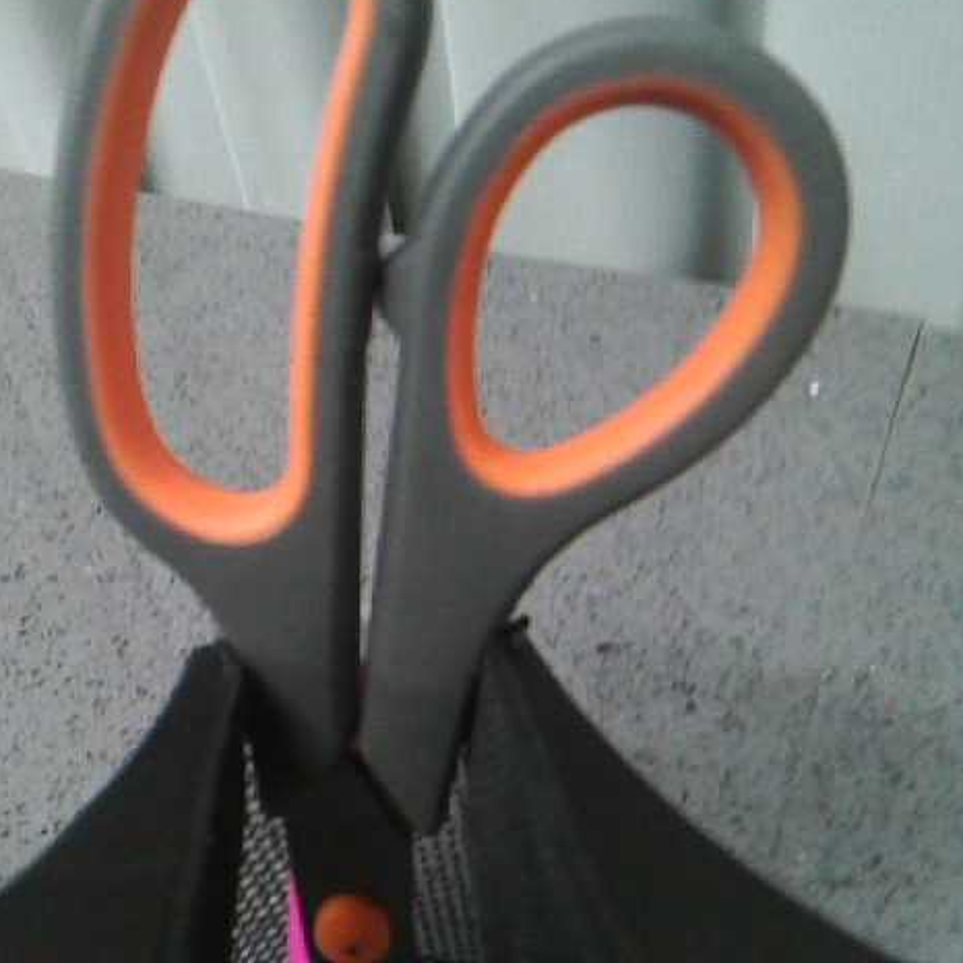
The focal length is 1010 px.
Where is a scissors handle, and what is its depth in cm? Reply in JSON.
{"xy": [482, 509], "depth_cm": 9.3}
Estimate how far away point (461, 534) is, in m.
0.09
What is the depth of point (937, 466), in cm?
29.8
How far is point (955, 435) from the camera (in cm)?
30.6
